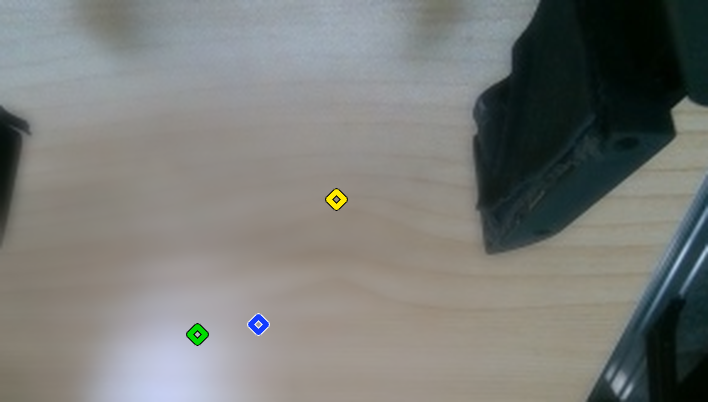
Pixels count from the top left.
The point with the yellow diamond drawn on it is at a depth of 138 mm.
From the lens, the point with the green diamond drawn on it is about 165 mm away.
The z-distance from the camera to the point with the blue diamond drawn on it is 164 mm.
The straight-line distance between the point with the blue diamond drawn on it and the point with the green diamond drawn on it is 21 mm.
